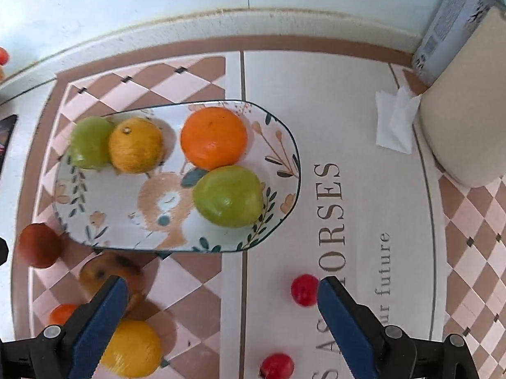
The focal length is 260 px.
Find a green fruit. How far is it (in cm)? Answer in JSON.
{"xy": [228, 193], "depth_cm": 20.4}
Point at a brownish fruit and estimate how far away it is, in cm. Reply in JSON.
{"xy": [39, 245], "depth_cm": 23.2}
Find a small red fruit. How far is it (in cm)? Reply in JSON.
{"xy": [277, 368], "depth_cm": 19.6}
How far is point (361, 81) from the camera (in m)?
0.27
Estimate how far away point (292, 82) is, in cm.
28.4
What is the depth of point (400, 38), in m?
0.26
